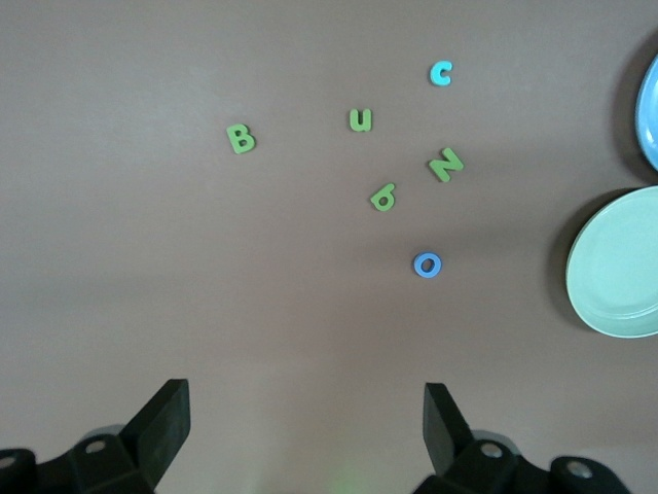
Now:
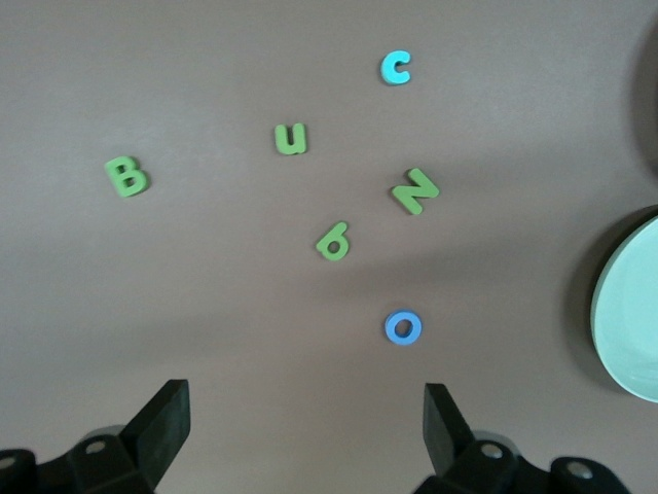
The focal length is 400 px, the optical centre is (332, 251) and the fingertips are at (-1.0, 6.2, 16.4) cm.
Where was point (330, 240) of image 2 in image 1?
[381, 196]
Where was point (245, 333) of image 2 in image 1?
[312, 260]
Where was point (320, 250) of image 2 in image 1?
[373, 203]
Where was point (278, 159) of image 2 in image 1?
[349, 133]
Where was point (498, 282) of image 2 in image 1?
[499, 237]
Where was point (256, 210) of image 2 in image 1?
[330, 170]
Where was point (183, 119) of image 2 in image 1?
[284, 100]
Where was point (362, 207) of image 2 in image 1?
[406, 173]
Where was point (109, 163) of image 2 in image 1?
[230, 128]
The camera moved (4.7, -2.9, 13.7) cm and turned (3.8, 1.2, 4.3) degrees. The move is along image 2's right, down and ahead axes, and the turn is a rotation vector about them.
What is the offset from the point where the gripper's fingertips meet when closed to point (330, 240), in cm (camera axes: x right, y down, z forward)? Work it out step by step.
In image 1: (381, 196)
Lens distortion: small
Corrected for the turn = (381, 196) rotated by (-3.8, -1.2, -4.3) degrees = (369, 220)
Shift in x = 369 − 330 = 39 px
Pixels from centre = 369 − 332 = 37 px
Depth = (focal length × move right − pixels from centre × move ahead) ÷ shift = (400 × 4.7 − 37 × 13.7) ÷ 39 = (1880 − 506.9) ÷ 39 = 1373.1 ÷ 39 = 35.2 cm
Right of the camera = (x − centre x) × depth ÷ focal length = (330 − 332) × 35.2 ÷ 400 = -0.2 cm
Down from the camera = (y − centre y) × depth ÷ focal length = (240 − 251) × 35.2 ÷ 400 = -1.0 cm
Offset = (right, down, depth) − fingertips = (-0.2, -1.0, 35.2) − (-1.0, 6.2, 16.4) = (0.8, -7.2, 18.8) cm
Is that point where the fingertips would close? no
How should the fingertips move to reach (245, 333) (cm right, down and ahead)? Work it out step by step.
In image 1: (312, 260)
Lens distortion: small
Corrected for the turn = (312, 260) rotated by (-3.8, -1.2, -4.3) degrees = (305, 288)
Shift in x = 305 − 245 = 60 px
Pixels from centre = 305 − 332 = -27 px
Depth = (focal length × move right − pixels from centre × move ahead) ÷ shift = (400 × 4.7 − (-27) × 13.7) ÷ 60 = (1880 − (-369.9)) ÷ 60 = 2249.9 ÷ 60 = 37.5 cm
Right of the camera = (x − centre x) × depth ÷ focal length = (245 − 332) × 37.5 ÷ 400 = -8.2 cm
Down from the camera = (y − centre y) × depth ÷ focal length = (333 − 251) × 37.5 ÷ 400 = 7.7 cm
Offset = (right, down, depth) − fingertips = (-8.2, 7.7, 37.5) − (-1.0, 6.2, 16.4) = (-7.2, 1.5, 21.1) cm
Is that point where the fingertips would close? no
